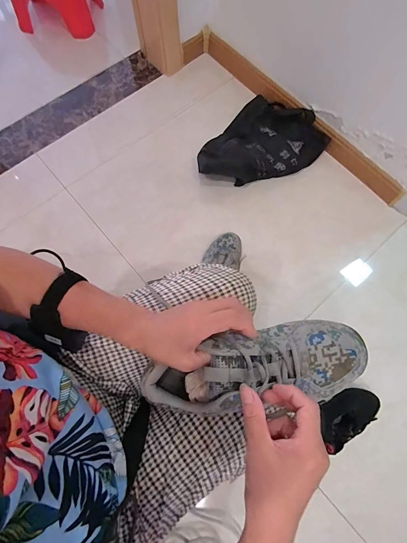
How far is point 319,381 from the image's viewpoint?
13.70 inches

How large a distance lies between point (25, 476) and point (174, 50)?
1296mm

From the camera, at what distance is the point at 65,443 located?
0.315 m

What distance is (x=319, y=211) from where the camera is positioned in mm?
901

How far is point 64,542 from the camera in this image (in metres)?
0.248

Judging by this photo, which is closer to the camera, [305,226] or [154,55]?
[305,226]

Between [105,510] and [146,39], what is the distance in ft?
4.324

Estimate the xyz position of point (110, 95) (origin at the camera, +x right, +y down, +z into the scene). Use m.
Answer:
(-0.350, -0.660, 1.102)

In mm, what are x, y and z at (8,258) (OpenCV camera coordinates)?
(-227, -15, 342)

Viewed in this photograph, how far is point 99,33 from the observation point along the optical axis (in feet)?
4.228

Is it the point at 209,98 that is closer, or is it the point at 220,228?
the point at 220,228

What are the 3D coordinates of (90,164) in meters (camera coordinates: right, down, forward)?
(-0.380, -0.360, 0.983)

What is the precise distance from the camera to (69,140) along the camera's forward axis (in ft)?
3.377

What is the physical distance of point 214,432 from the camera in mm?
401

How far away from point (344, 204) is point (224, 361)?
0.779 meters

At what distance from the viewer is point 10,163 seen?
39.45 inches

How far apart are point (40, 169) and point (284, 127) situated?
81.2 cm

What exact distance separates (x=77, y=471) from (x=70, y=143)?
1021 mm

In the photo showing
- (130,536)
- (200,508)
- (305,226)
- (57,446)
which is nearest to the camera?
(57,446)

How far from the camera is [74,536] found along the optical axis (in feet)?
0.835

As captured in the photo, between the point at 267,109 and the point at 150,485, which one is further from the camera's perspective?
the point at 267,109

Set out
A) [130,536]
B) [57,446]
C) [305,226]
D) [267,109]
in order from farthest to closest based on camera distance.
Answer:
1. [267,109]
2. [305,226]
3. [130,536]
4. [57,446]

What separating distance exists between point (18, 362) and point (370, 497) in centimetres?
82.4
